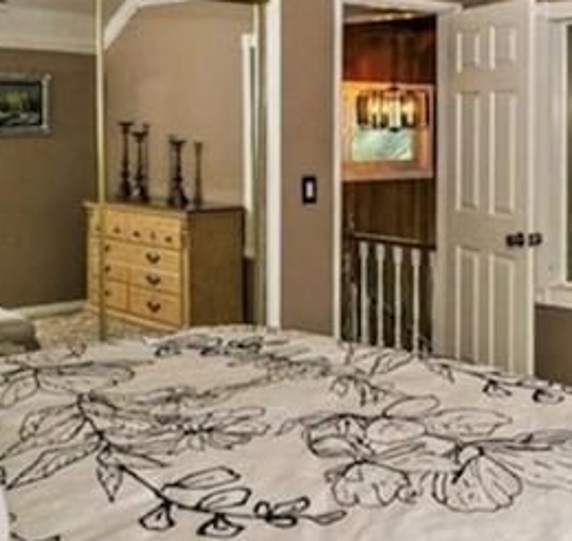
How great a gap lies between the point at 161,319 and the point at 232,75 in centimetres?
105

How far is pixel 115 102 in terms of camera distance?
13.0 ft

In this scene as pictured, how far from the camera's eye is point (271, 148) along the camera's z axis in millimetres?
4307

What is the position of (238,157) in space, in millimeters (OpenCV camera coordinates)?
(-200, -484, 4327)

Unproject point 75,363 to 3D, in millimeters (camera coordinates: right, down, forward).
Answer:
(-557, 240, 2793)

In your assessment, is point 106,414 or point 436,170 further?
point 436,170

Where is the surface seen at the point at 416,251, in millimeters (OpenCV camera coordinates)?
(716, -111, 5630)

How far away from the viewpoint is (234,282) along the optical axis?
14.4ft

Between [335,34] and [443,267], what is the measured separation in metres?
1.38

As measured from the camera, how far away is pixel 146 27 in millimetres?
3924

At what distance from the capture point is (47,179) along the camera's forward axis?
12.6 feet

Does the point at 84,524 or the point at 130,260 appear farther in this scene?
the point at 130,260

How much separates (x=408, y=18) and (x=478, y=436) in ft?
14.3

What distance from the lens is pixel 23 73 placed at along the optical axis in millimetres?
3725

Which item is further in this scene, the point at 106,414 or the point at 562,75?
the point at 562,75

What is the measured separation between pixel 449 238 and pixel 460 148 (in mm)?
467

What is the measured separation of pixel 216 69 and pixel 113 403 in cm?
213

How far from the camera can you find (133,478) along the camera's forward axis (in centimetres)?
192

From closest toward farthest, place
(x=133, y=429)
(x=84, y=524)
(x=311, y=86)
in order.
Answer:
(x=84, y=524)
(x=133, y=429)
(x=311, y=86)

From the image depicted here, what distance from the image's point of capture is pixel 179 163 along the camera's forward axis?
165 inches

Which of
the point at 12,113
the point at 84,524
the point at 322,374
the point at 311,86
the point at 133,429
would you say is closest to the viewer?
the point at 84,524

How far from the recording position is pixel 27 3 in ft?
11.9

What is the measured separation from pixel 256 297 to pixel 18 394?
1993mm
